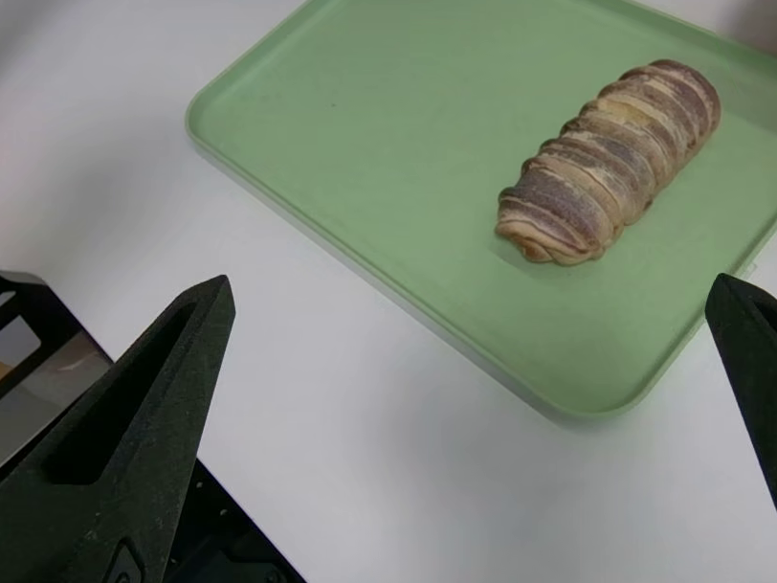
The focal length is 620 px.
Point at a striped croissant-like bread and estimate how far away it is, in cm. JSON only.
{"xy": [594, 177], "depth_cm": 33.1}
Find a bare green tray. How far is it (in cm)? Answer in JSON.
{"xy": [382, 115], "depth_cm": 43.5}
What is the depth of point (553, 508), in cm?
30.4
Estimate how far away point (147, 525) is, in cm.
8.2
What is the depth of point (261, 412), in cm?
35.5
